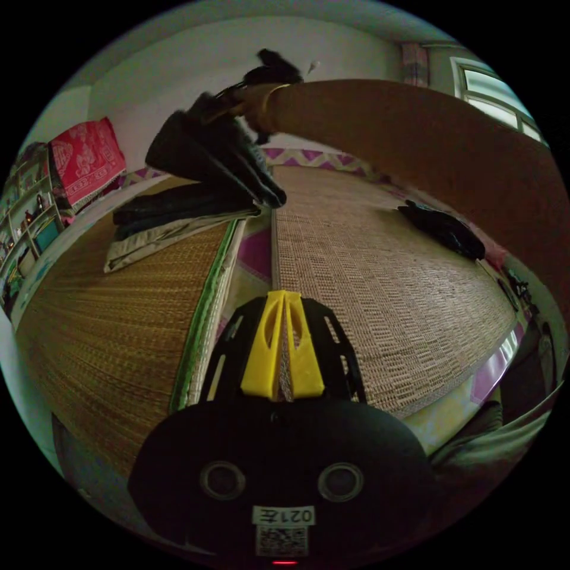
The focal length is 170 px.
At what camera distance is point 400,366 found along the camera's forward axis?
223mm

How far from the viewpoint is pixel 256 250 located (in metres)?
0.41

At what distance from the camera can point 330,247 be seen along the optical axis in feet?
1.39

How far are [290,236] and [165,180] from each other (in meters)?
1.61

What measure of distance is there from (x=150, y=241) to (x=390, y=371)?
59.3 centimetres

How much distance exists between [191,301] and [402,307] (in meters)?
0.41

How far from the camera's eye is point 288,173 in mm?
1170

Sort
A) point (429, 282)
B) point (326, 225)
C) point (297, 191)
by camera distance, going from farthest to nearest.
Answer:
point (297, 191), point (326, 225), point (429, 282)

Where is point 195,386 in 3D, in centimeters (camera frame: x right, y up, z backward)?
(-11.9, -12.0, -17.6)

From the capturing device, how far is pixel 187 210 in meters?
0.39

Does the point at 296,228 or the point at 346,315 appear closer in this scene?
the point at 346,315

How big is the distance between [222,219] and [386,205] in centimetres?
93.6

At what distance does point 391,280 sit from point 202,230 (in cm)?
51.0

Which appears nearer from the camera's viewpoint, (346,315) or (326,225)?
(346,315)

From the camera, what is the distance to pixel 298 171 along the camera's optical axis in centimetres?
127.4

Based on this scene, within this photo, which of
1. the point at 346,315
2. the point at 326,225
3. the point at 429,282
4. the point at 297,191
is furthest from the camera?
the point at 297,191

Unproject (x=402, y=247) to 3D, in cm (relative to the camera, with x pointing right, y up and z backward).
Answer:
(38.7, 14.9, -48.1)

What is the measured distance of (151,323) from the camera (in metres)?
0.22

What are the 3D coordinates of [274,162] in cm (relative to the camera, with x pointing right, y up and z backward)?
(-16.9, 149.9, -160.8)

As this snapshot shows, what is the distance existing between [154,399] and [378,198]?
4.366 feet

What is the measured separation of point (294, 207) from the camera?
60.2 cm

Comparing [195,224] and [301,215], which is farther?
[301,215]

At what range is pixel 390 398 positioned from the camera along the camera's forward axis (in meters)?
0.19
